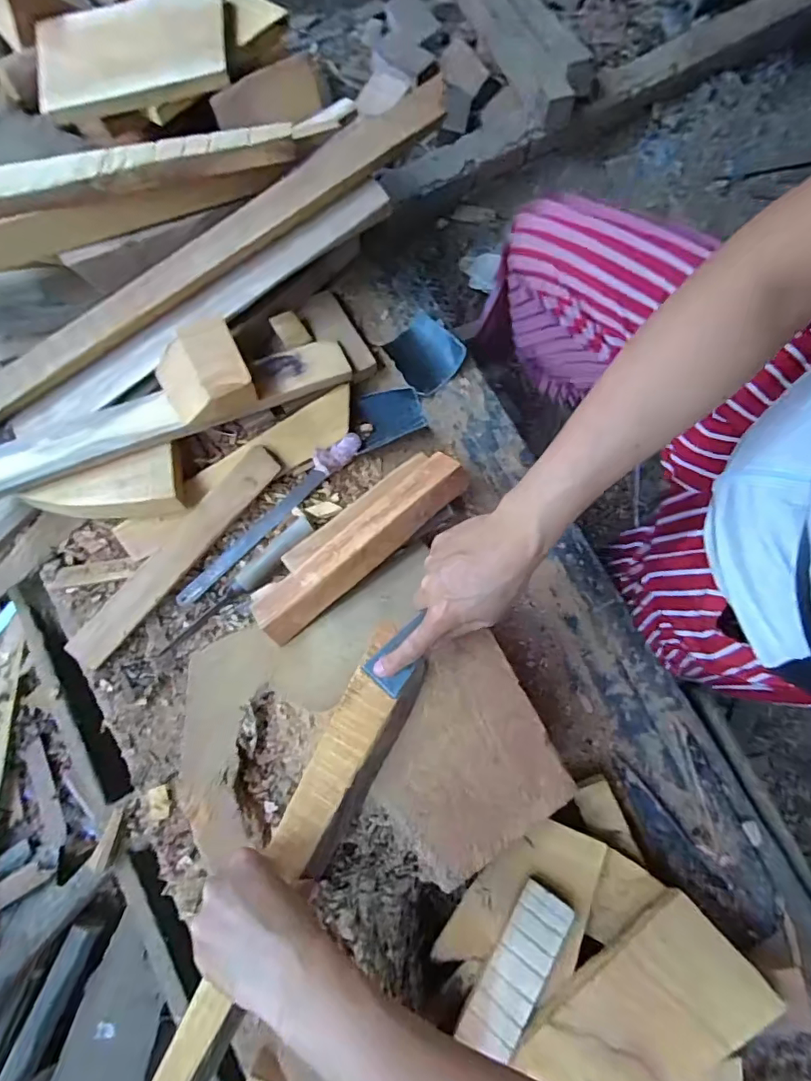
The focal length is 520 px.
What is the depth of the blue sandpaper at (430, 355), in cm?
72.3
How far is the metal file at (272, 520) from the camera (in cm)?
65.8
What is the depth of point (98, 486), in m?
0.602
